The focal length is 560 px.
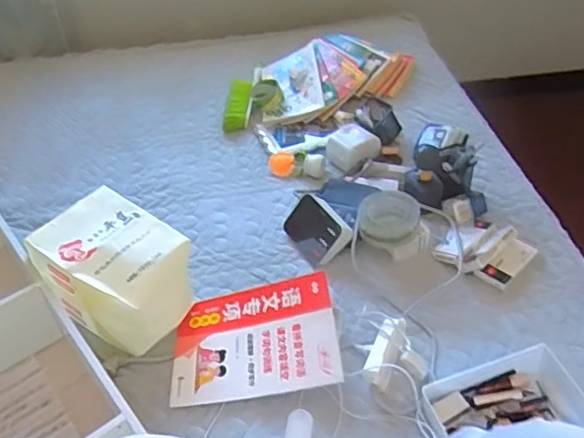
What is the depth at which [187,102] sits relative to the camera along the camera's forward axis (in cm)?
154.7

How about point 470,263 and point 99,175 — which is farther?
point 99,175

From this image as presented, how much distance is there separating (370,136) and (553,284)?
20.34 inches

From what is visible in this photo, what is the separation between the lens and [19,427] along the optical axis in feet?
2.962

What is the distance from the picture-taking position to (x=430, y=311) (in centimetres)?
101.9

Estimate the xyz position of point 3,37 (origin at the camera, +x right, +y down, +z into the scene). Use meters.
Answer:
(-0.895, -0.561, 1.729)

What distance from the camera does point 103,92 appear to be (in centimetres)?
158.3

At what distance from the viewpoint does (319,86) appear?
4.827 ft

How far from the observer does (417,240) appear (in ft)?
3.665

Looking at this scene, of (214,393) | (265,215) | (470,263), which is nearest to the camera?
(214,393)

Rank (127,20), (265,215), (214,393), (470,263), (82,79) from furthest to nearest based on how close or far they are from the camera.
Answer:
1. (127,20)
2. (82,79)
3. (265,215)
4. (470,263)
5. (214,393)

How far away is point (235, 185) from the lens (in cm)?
131.3

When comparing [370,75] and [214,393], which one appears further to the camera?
[370,75]

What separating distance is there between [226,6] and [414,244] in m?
1.378

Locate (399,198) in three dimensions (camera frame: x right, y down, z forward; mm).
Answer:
(210, -40, 1089)

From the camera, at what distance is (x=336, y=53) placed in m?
1.520

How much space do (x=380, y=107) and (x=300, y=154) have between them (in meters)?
0.221

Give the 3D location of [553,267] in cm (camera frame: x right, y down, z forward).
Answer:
(49.4, 9.1, 105.1)

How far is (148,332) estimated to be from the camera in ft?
3.173

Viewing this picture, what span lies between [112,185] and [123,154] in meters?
0.144

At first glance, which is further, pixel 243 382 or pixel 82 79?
pixel 82 79

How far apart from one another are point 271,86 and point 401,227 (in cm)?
63.2

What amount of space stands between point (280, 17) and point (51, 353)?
1647mm
